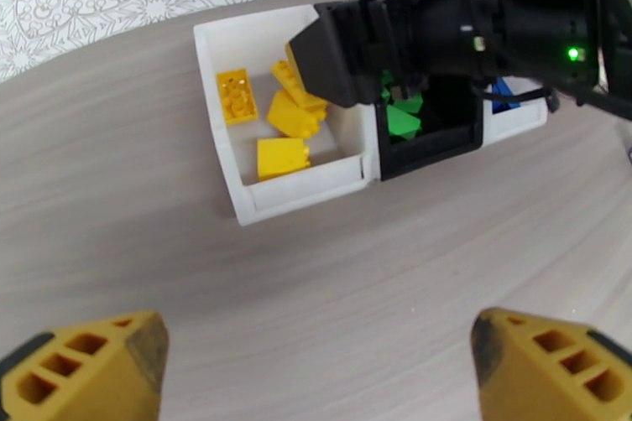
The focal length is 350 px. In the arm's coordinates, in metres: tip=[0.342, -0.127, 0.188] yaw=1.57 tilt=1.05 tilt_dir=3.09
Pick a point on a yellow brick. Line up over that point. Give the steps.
Yellow brick: at (280, 157)
Spot straight below the gripper: (292, 354)
Error right in the image ≈ -0.014 m
Error up in the image ≈ 0.153 m
Image right, in the arm's axes = (cos(yaw), sin(yaw)) = (cos(1.57), sin(1.57)) = (0.001, 1.000)
Image up, in the arm's axes = (-sin(yaw), cos(yaw)) = (-1.000, 0.001)
Move = error right · image right + error up · image up = -0.014 · (0.001, 1.000) + 0.153 · (-1.000, 0.001) = (-0.153, -0.014) m
Target = tip + move = (0.342, -0.127) + (-0.153, -0.014) = (0.189, -0.141) m
Distance to move = √((-0.153)² + (-0.014)²) = 0.154 m
Lined up to begin with (within 0.02 m)? 0.154 ≥ 0.02, so no
